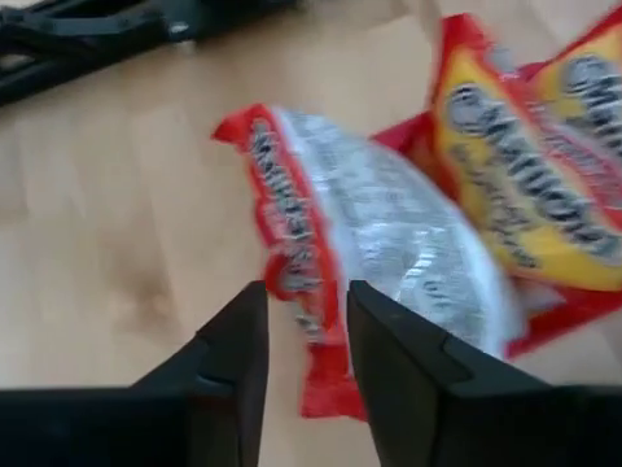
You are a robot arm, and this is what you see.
Operator: I need the approach-axis distance from the fingertips to the packet seen at (528, 177). (Unit: cm) Return JSON.
Robot: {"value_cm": 7.0}
Operator: What lateral offset do the fingertips have to make up to be aligned with the packet seen at (528, 177) (cm)? Return JSON. Use signs: + is right.
Robot: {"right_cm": 9.0}
Operator: Given the wrist camera frame, should the end effector be moved up or down to point directly at the packet seen at (528, 177)? Return JSON.
Robot: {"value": "up"}
